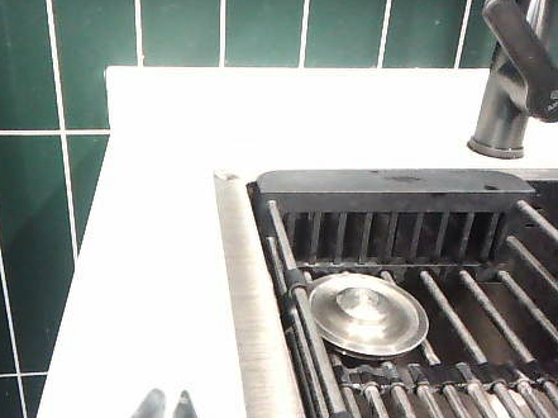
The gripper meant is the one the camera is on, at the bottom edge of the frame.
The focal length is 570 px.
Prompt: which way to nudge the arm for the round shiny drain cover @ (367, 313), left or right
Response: right

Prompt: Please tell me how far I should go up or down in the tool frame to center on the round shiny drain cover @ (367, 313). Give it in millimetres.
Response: down: 185 mm

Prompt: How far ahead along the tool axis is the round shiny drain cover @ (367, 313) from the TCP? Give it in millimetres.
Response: 230 mm

